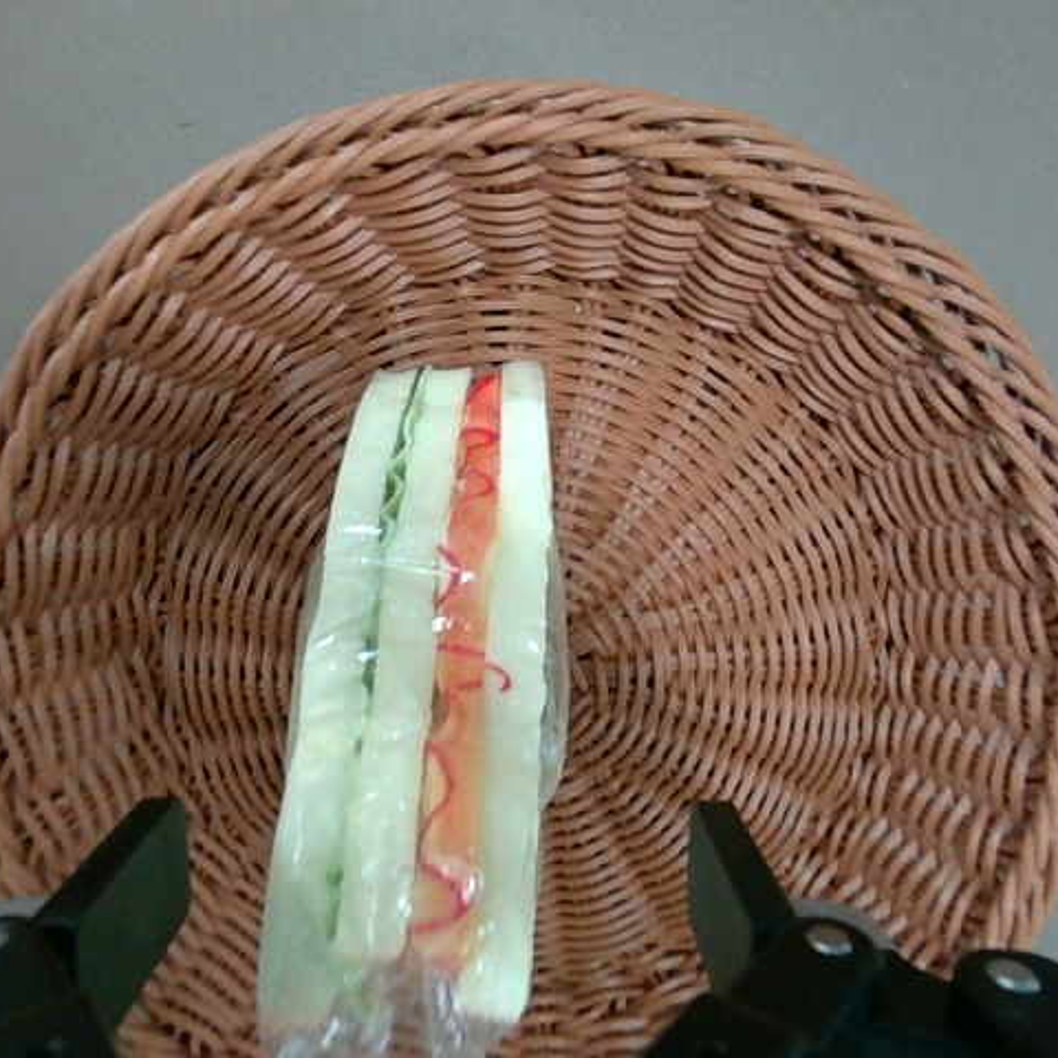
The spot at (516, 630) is 8.8 cm above the work surface.
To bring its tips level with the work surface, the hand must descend 10.5 cm.
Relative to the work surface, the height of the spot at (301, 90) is 0.0 cm.
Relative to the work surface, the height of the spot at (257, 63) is 0.0 cm.
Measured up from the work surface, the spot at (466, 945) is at 12.4 cm.
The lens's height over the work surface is 25.7 cm.
